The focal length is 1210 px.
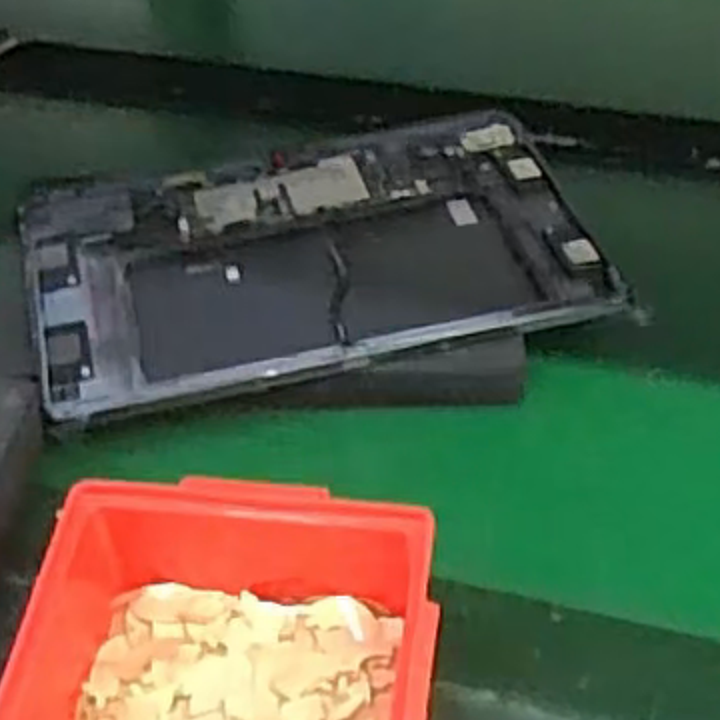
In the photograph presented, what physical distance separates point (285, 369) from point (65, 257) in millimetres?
132

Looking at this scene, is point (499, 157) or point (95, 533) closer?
point (95, 533)

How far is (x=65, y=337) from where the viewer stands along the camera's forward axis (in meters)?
0.53

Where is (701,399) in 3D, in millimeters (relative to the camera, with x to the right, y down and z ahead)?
(147, 17, 525)

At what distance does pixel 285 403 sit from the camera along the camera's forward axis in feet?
1.65

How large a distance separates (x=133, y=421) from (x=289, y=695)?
0.15m

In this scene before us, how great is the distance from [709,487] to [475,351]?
0.362 feet

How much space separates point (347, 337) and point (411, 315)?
3.1 centimetres

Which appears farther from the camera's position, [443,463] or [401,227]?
[401,227]

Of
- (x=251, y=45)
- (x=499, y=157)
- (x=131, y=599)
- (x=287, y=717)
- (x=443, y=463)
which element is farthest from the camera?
(x=251, y=45)

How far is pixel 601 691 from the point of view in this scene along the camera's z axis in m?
0.41

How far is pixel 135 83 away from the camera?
2.445 feet

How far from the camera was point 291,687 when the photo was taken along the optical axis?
1.299 ft

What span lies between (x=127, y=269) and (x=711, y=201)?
0.969 ft

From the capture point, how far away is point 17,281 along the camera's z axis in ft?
1.83

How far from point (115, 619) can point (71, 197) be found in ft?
0.83

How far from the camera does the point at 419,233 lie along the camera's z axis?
1.886ft

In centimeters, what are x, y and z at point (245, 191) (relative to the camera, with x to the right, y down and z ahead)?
(-5.7, -8.4, 60.0)

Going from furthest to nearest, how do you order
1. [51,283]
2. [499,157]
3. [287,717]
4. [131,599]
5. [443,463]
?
[499,157]
[51,283]
[443,463]
[131,599]
[287,717]

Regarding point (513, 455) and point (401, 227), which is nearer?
point (513, 455)

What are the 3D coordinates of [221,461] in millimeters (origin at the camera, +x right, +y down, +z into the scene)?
(-56, 41, 491)

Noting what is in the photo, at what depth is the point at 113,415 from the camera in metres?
0.49

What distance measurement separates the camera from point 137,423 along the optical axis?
49.3 cm
